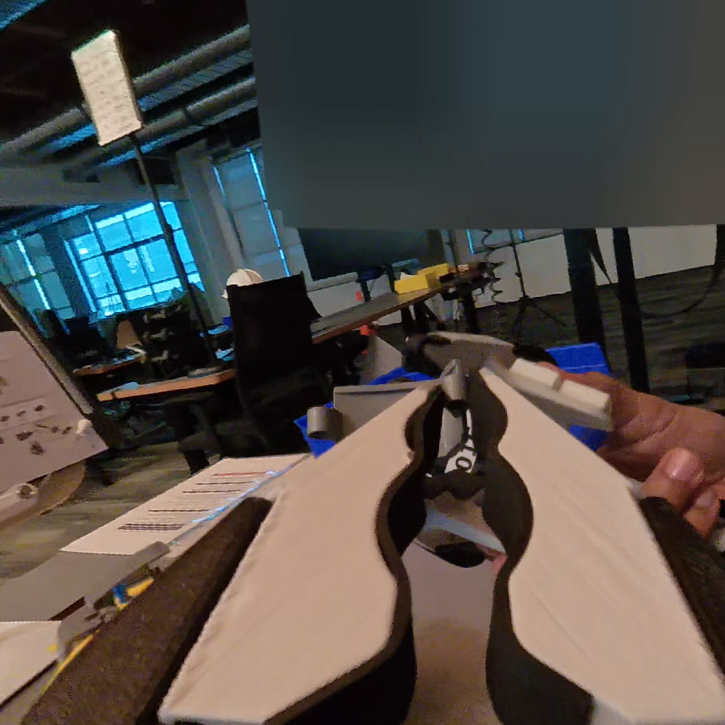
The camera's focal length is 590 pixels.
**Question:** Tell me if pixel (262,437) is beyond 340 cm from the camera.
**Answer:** Nope.

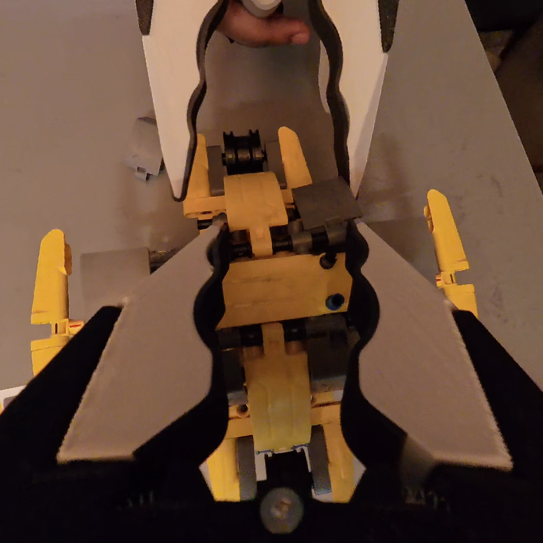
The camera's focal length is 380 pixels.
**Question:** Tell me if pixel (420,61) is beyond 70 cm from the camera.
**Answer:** Nope.

